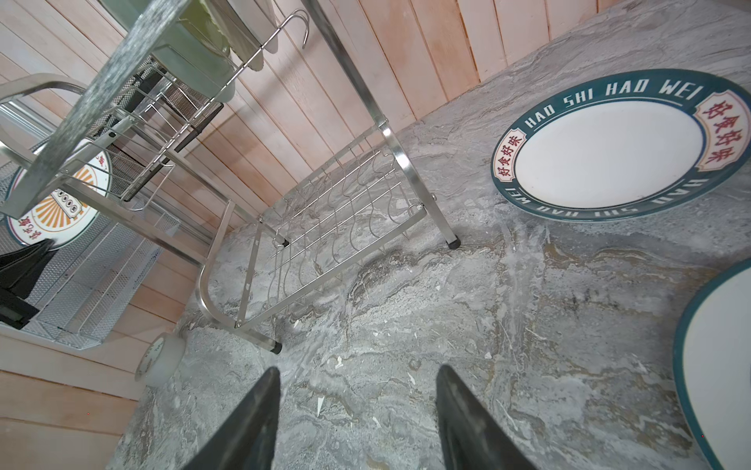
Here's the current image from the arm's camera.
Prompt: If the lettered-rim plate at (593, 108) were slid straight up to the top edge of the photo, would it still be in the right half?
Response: Yes

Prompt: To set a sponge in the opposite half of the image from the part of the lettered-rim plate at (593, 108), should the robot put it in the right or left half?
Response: Left

